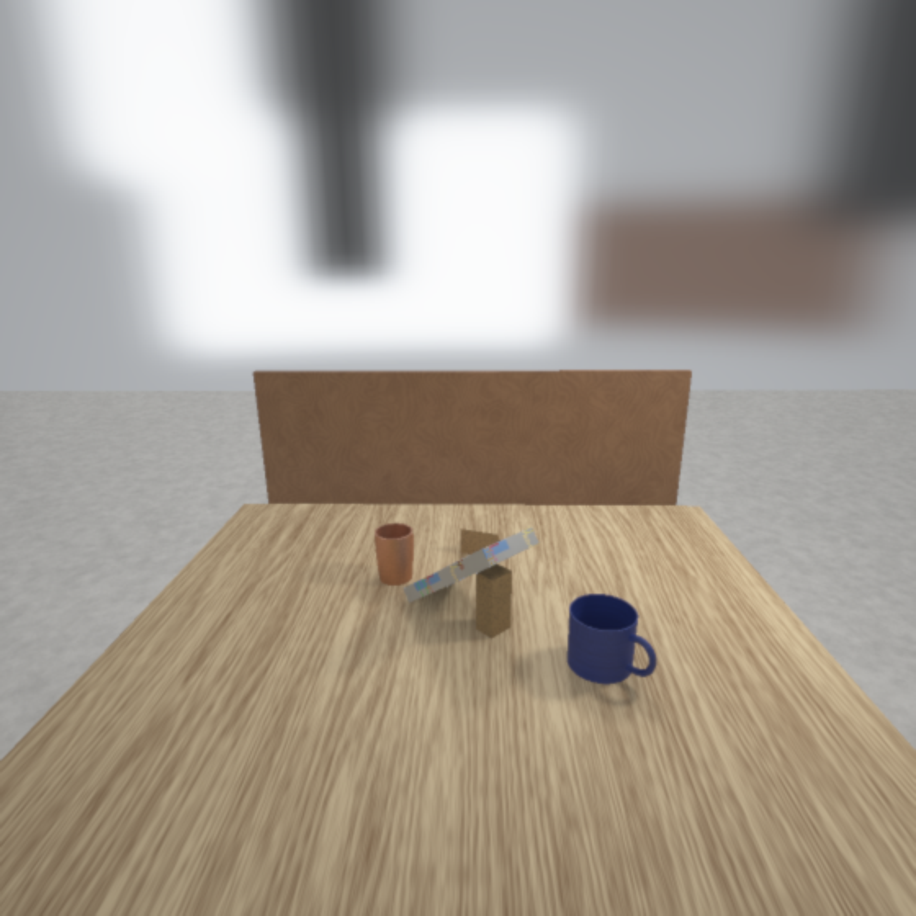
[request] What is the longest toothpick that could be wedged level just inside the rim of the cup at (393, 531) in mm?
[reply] 61 mm
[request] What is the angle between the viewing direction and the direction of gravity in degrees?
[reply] 71 degrees
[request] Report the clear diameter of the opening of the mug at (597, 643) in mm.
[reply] 88 mm
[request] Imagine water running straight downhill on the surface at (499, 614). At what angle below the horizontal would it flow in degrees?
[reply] 90 degrees
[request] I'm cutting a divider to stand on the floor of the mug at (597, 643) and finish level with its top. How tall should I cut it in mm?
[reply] 75 mm
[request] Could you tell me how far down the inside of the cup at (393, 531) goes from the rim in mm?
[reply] 88 mm
